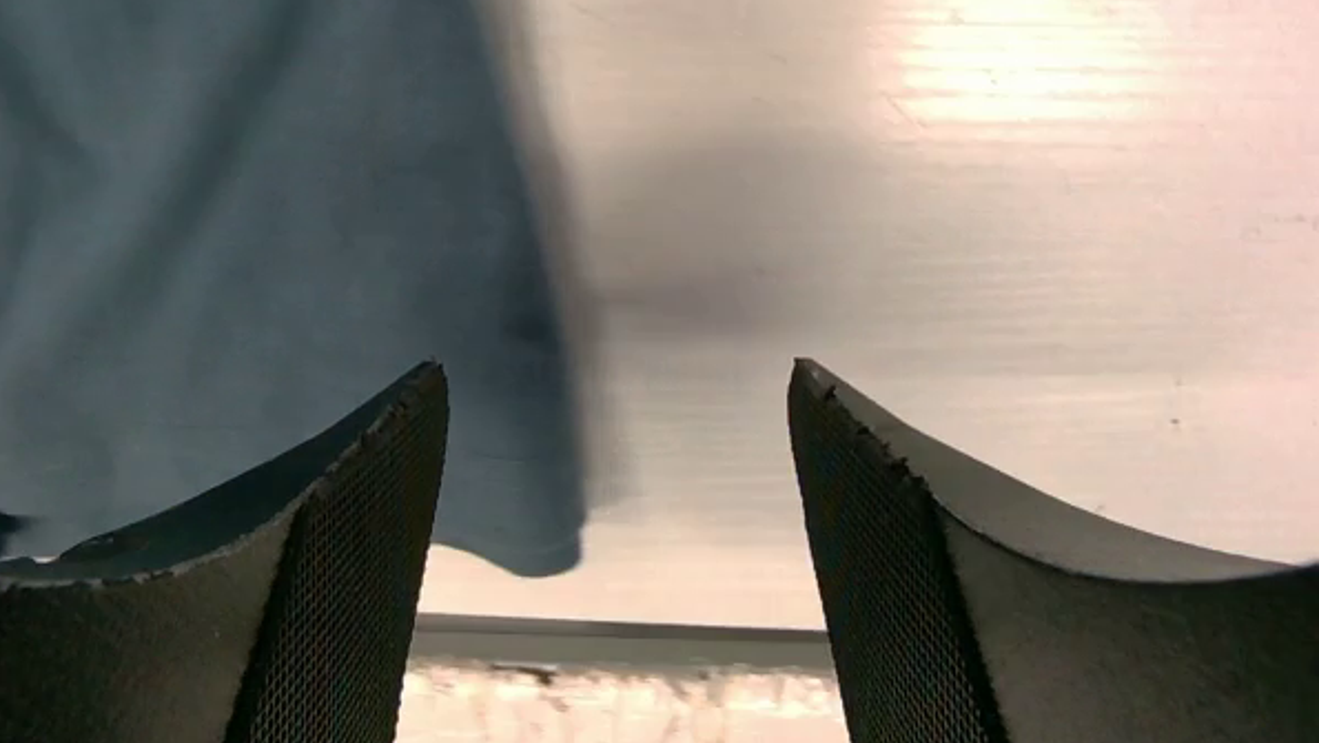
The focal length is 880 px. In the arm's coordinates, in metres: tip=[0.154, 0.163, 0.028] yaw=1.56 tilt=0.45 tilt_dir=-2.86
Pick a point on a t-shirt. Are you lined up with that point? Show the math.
T-shirt: pixel (169, 49)
Going straight down, the gripper lands at: (635, 307)
Error right in the picture: about -0.084 m
Error up in the picture: about 0.048 m
Picture right, in the arm's axes = (cos(yaw), sin(yaw)) = (cos(1.56), sin(1.56)) = (0.011, 1.000)
Picture up, in the arm's axes = (-sin(yaw), cos(yaw)) = (-1.000, 0.011)
Move = error right * picture right + error up * picture up = -0.084 * (0.011, 1.000) + 0.048 * (-1.000, 0.011) = (-0.049, -0.083) m
Target = tip + move = (0.154, 0.163) + (-0.049, -0.083) = (0.105, 0.080) m
Distance to move = sqrt((-0.049)^2 + (-0.083)^2) = 0.096 m
Lined up (within 0.02 m)? 0.096 >= 0.02, so no
